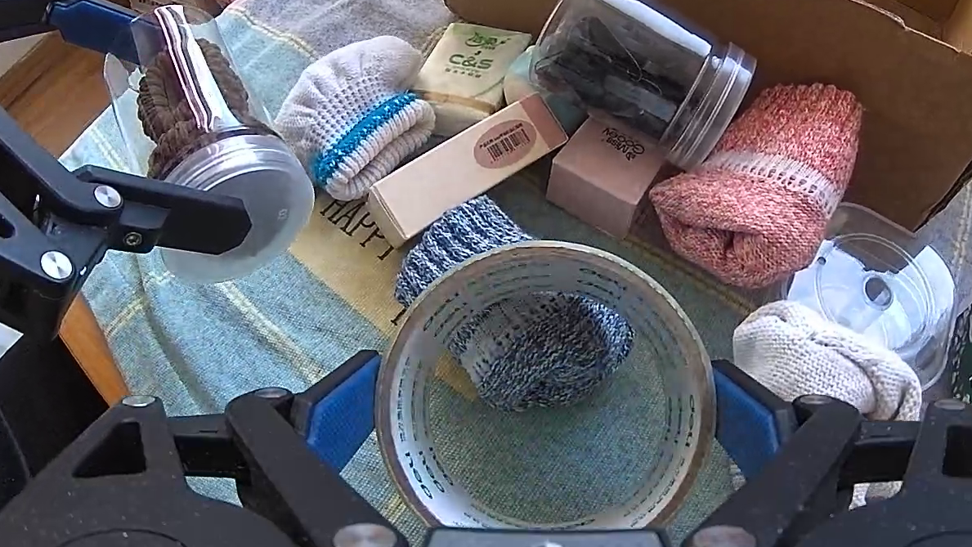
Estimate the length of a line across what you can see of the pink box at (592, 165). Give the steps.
Real size ≈ 3.8 cm
Edges: (563, 149), (644, 195)
Apparent size = √((644 - 563)² + (195 - 149)²) = 93 px
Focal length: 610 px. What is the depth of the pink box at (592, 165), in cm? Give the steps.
Depth = focal length × real size / apparent size = 610 × 3.8 / 93 = 24.9 cm
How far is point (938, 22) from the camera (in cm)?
35.8
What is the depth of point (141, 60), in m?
0.166
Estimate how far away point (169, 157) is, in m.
0.147
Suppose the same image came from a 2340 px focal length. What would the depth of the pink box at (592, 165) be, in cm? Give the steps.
Depth = focal length × real size / apparent size = 2340 × 3.8 / 93 = 95.6 cm
